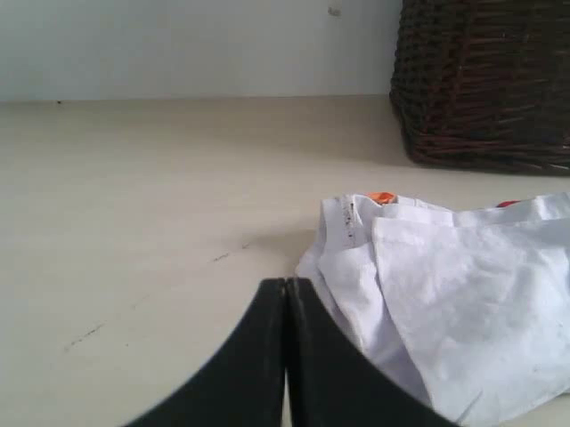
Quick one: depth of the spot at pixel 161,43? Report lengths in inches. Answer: 24.3 inches
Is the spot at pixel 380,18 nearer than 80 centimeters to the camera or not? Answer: Yes
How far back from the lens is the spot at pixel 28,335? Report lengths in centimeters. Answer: 31.7 centimeters
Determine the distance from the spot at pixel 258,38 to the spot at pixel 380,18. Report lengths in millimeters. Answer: 175 millimeters
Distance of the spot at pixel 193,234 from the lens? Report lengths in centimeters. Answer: 41.1 centimeters
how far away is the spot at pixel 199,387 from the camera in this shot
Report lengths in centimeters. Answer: 6.8 centimeters
